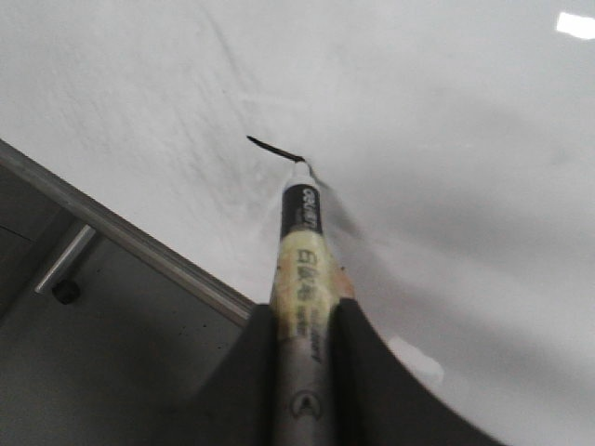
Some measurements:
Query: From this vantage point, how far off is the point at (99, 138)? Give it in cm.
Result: 26.4
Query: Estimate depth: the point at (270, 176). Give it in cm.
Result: 20.4
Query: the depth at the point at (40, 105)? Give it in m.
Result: 0.283
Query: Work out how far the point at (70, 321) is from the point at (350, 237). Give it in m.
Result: 1.293
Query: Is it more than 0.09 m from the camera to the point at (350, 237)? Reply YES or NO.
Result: YES
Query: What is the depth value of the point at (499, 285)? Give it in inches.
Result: 6.4
